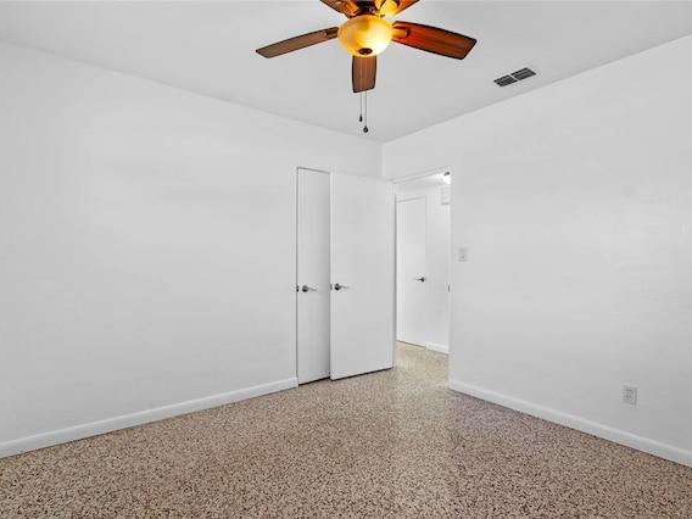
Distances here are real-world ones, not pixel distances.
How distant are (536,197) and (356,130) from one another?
1931 millimetres

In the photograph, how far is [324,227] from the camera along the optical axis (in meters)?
4.04

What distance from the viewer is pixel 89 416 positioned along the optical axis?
107 inches

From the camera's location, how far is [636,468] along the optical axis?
7.62 feet

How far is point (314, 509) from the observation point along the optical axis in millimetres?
1925

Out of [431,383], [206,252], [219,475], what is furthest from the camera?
[431,383]

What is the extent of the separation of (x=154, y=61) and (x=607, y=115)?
316 cm

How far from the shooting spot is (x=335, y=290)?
398cm

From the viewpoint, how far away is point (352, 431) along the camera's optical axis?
2.79m

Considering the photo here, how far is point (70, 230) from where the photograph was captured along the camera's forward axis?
266 centimetres

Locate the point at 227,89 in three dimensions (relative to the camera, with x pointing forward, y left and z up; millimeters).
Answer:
(3126, 950, 1360)

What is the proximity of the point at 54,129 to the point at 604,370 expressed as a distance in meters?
4.10

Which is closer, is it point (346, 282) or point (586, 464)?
point (586, 464)

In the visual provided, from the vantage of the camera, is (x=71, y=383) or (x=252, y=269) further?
(x=252, y=269)

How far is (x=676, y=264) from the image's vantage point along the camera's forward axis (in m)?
2.42

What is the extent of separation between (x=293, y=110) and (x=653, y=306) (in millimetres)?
3141

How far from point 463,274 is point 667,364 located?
1.58 m

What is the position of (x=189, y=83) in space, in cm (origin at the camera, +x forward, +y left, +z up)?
(302, 121, 136)

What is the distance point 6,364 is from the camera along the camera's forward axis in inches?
96.5

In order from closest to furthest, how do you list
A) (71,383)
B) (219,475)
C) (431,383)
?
1. (219,475)
2. (71,383)
3. (431,383)

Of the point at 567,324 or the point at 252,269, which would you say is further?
the point at 252,269

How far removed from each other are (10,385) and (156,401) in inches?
35.6

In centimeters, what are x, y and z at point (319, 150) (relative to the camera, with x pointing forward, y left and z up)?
(398, 27, 111)
